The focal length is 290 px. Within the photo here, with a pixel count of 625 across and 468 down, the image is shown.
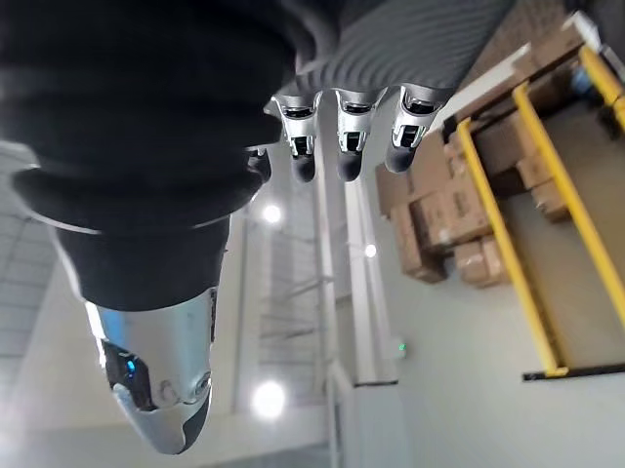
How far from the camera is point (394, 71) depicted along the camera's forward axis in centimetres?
8.5

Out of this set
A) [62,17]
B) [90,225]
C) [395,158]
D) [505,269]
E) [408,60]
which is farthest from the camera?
[505,269]

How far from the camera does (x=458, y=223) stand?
179.8 cm

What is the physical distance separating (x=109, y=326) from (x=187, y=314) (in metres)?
0.019

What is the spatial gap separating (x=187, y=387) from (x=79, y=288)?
1.77 inches

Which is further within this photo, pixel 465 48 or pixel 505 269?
pixel 505 269

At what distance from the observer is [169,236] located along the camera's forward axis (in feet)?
0.192

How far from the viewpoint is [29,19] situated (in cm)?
3.7

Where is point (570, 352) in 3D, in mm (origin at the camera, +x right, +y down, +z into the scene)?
(1319, 534, 1463)

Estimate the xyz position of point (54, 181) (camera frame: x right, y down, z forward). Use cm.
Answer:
(-4.5, -1.1, 5.3)

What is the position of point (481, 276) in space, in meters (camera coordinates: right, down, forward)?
(1.017, 0.180, 1.708)

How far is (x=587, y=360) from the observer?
1.409 m

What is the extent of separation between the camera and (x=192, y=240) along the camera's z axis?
0.207ft

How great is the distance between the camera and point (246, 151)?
0.060 m

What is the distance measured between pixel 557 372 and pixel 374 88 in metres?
1.814

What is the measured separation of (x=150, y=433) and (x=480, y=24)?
0.154 m

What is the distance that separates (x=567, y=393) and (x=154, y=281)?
199.2cm

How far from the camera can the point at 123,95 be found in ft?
0.140

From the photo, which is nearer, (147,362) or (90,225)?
(90,225)

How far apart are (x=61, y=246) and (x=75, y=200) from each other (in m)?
0.020

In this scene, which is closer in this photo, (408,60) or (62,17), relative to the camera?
(62,17)

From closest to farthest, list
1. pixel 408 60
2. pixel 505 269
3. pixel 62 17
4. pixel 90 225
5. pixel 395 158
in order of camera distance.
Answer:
1. pixel 62 17
2. pixel 90 225
3. pixel 408 60
4. pixel 395 158
5. pixel 505 269

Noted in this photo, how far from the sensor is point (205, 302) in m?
0.076
